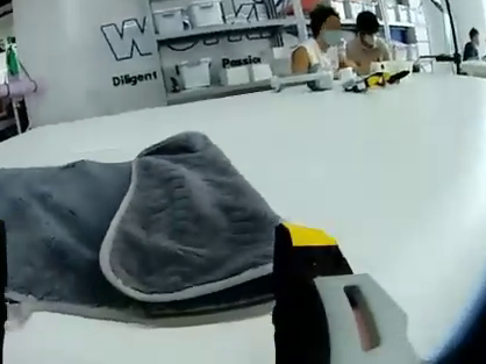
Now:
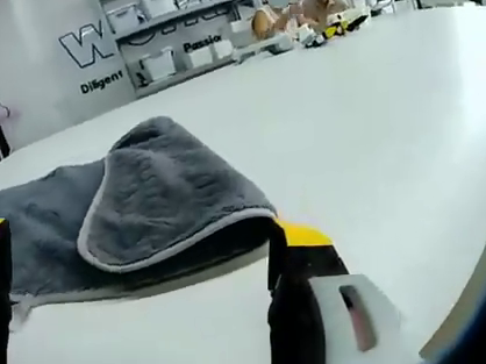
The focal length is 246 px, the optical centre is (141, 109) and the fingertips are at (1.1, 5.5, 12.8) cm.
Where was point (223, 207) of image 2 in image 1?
[263, 254]
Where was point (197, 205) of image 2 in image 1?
[230, 241]
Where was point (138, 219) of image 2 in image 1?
[166, 243]
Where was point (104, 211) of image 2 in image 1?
[128, 224]
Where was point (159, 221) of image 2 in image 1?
[190, 251]
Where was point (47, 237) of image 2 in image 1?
[59, 237]
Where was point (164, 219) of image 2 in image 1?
[195, 249]
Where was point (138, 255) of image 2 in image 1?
[166, 286]
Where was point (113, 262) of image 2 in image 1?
[136, 287]
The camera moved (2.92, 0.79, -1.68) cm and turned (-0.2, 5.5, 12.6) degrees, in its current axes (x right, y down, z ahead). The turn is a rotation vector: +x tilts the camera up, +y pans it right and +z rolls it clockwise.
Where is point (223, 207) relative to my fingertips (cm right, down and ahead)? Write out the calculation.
In image 1: (263, 254)
Lens distortion: too large to triangulate
Estimated depth ≈ 15.1 cm
Right of the camera ≈ 5.6 cm
Down from the camera ≈ 6.6 cm
Offset = (right, down, depth) - fingertips = (5.6, 6.6, 15.1) - (1.1, 5.5, 12.8) = (4.5, 1.1, 2.3) cm
Is that point where the fingertips would close? no
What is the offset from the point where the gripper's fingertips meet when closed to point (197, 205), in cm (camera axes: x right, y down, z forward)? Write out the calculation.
In image 1: (230, 241)
Lens distortion: too large to triangulate
Estimated depth ≈ 18.5 cm
Right of the camera ≈ 4.5 cm
Down from the camera ≈ 7.7 cm
Offset = (right, down, depth) - fingertips = (4.5, 7.7, 18.5) - (1.1, 5.5, 12.8) = (3.4, 2.2, 5.7) cm
Is that point where the fingertips would close? no
